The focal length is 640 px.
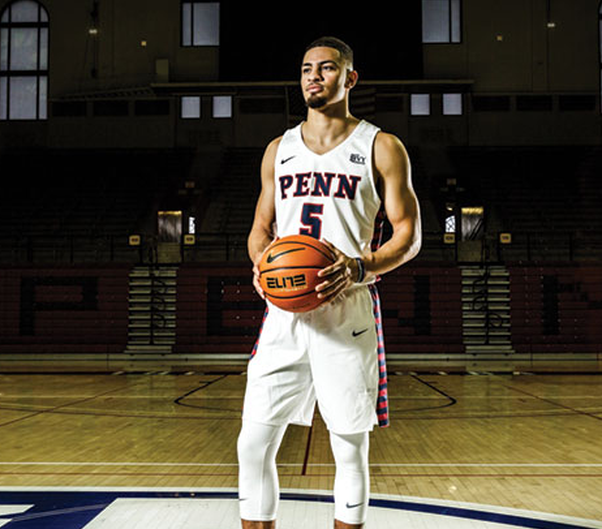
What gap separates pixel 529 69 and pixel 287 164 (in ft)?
54.2

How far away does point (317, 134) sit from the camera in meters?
1.95

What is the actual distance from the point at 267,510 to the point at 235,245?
1089 cm

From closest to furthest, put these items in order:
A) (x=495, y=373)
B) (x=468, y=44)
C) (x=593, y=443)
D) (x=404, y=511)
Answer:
(x=404, y=511) < (x=593, y=443) < (x=495, y=373) < (x=468, y=44)

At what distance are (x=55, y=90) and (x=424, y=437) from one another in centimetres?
1593

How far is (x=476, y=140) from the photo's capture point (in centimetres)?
1703

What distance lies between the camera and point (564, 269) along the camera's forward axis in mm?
11553

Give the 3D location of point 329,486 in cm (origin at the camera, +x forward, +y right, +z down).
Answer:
(308, 14, 108)

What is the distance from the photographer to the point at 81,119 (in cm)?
1743

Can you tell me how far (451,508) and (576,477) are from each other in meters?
0.92

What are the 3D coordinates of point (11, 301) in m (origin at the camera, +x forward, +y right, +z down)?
(11.90, -5.34, 0.69)

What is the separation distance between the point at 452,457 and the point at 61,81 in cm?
1649

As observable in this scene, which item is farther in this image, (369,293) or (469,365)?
(469,365)

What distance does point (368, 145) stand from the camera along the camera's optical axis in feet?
6.18

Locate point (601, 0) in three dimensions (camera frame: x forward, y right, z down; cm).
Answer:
(1653, 783, -687)

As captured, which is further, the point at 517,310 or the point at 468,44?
the point at 468,44

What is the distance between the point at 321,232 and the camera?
6.20 feet

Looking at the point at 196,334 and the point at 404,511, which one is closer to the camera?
the point at 404,511

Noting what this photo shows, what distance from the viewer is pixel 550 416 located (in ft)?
17.1

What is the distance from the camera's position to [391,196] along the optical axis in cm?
186

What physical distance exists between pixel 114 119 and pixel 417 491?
1639cm

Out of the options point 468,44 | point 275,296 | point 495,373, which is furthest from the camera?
point 468,44

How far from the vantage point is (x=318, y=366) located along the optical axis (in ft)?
5.82
